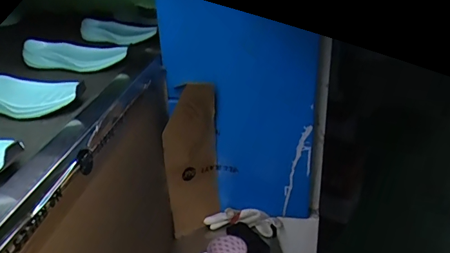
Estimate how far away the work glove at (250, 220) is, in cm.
96.5
